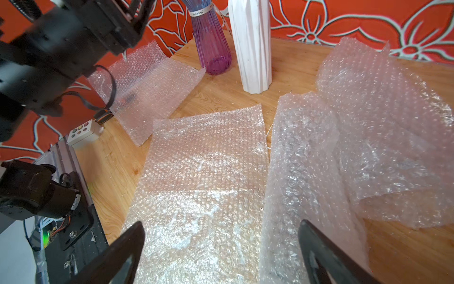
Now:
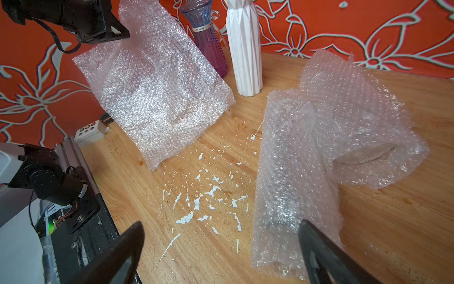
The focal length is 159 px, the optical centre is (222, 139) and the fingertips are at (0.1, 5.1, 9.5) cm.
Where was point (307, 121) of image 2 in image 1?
[329, 140]
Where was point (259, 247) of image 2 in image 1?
out of view
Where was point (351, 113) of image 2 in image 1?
[393, 136]
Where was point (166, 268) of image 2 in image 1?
out of view
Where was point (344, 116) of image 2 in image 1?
[381, 139]
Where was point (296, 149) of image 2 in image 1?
[316, 184]
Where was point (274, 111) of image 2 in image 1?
[287, 124]
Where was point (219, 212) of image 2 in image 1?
[219, 238]
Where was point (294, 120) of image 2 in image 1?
[312, 140]
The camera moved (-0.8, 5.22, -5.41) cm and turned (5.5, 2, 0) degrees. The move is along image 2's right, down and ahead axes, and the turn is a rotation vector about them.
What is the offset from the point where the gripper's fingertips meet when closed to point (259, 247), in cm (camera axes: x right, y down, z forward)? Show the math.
Same point in image 1: out of view, so can't triangulate
Estimated depth ≈ 20.5 cm
Right of the camera ≈ 4.8 cm
Down from the camera ≈ 13.1 cm
Offset = (right, down, depth) − fingertips = (4.8, 13.1, 20.5) − (0.1, 5.1, 9.5) = (4.7, 8.0, 11.0) cm
Between the fingers? no
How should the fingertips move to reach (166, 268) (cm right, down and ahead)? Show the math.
Same point in image 1: out of view, so can't triangulate
Estimated depth ≈ 27.6 cm
Right of the camera ≈ -9.7 cm
Down from the camera ≈ 20.9 cm
Offset = (right, down, depth) − fingertips = (-9.7, 20.9, 27.6) − (0.1, 5.1, 9.5) = (-9.8, 15.8, 18.1) cm
Between the fingers? no
